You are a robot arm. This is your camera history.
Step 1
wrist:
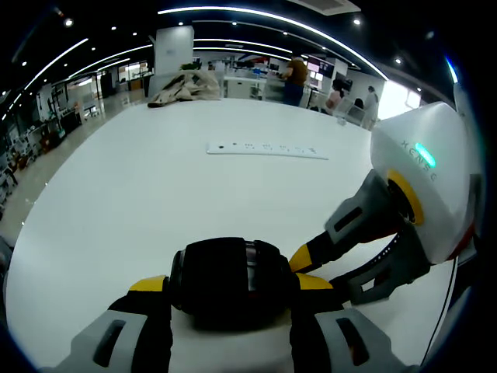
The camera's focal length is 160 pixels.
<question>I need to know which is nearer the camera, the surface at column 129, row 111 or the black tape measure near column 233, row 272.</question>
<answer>black tape measure near column 233, row 272</answer>
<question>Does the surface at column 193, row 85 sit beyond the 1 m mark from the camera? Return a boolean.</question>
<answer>false</answer>
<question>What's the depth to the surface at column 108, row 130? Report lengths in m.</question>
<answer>0.40</answer>
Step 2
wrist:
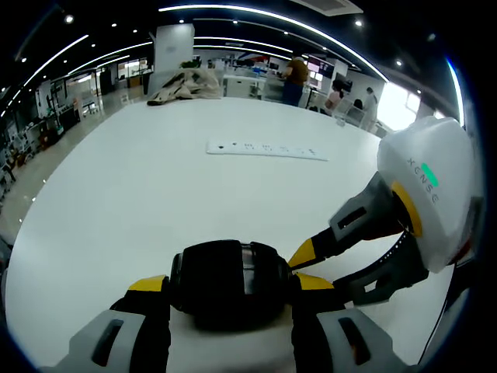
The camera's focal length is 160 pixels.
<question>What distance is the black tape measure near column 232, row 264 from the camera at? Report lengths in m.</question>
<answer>0.08</answer>
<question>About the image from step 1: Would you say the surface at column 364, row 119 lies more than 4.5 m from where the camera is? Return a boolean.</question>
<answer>false</answer>
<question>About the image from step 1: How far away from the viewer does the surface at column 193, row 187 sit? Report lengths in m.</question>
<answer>0.24</answer>
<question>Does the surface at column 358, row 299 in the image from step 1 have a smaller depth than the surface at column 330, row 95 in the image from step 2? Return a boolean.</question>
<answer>true</answer>
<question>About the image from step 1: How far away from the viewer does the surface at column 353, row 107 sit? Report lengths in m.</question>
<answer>2.26</answer>
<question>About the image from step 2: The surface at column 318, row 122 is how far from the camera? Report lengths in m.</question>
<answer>0.65</answer>
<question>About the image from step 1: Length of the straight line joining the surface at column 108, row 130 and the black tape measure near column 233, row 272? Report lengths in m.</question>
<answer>0.62</answer>
